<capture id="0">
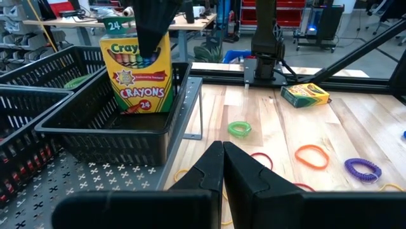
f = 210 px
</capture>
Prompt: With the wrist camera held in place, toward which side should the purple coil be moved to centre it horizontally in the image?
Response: Left

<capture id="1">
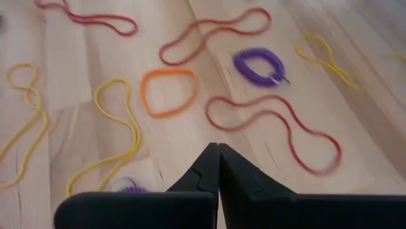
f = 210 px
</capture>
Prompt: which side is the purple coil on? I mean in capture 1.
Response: Right

